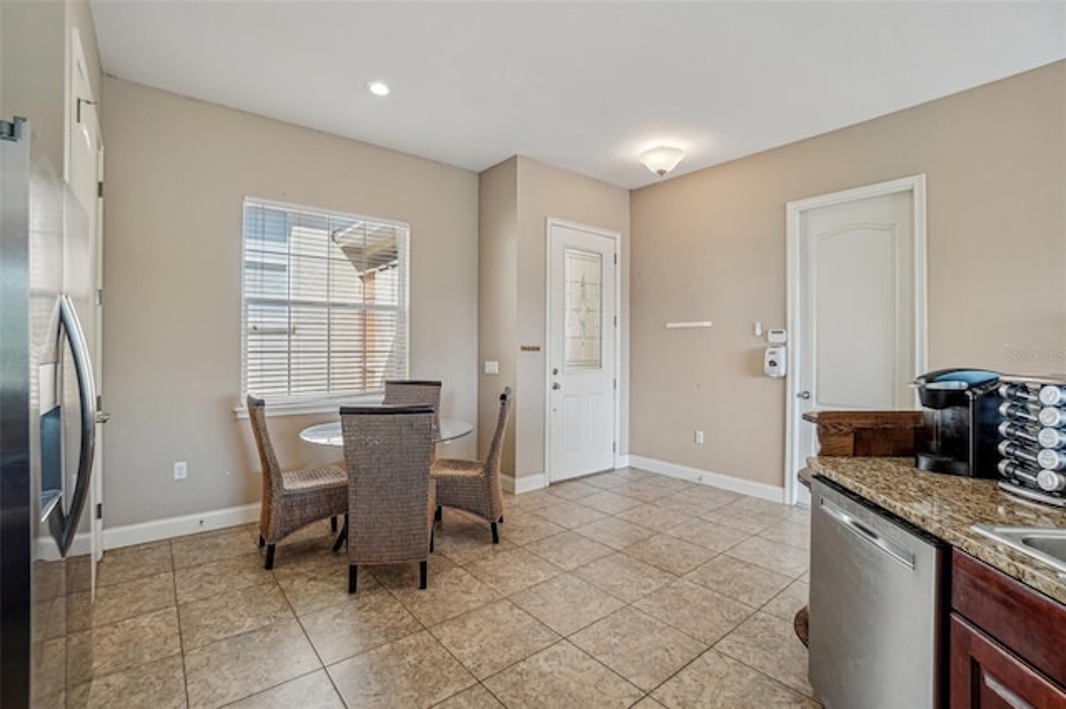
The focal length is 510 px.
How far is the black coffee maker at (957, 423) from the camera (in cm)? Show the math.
Endpoints: (957, 367), (957, 475)
True span ≈ 33.9 cm
Apparent span = 475 − 367 = 108 px
Distance from the camera = focal length × true span ÷ apparent span = 510 × 33.9 ÷ 108 = 160.1 cm
